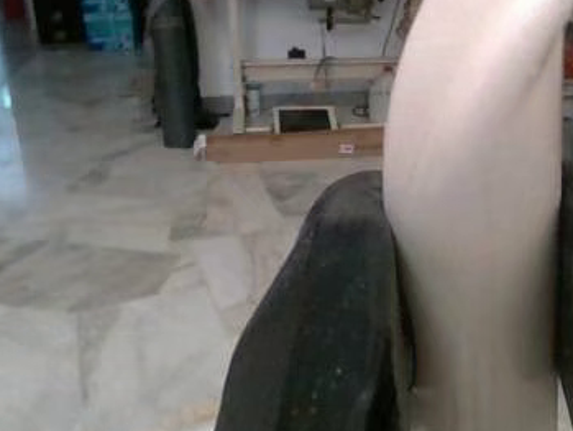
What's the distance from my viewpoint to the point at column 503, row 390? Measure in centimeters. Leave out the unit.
8.3
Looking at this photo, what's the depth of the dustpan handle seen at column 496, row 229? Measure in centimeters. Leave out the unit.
6.8
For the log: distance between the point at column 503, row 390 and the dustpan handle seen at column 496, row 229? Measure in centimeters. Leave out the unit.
2.6
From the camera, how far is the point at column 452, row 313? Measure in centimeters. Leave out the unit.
7.6
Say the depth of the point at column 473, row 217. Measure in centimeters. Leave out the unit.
6.7
